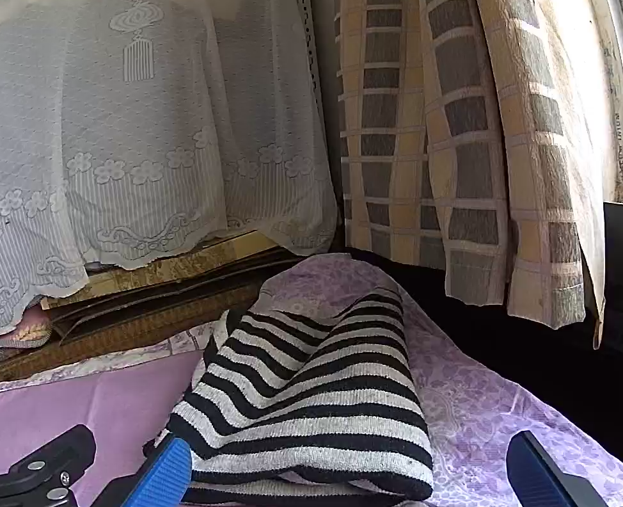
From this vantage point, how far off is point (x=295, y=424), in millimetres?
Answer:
roughly 241mm
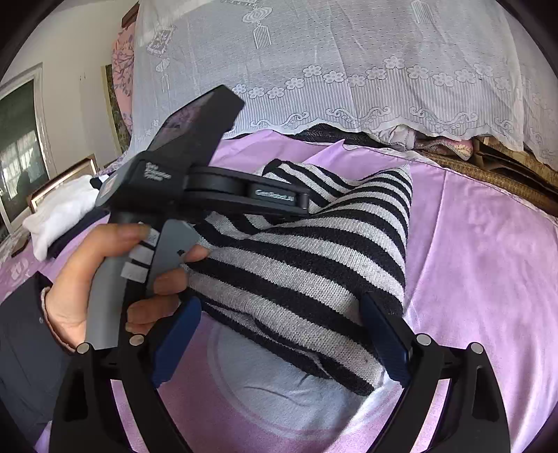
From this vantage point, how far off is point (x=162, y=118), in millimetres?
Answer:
roughly 671mm
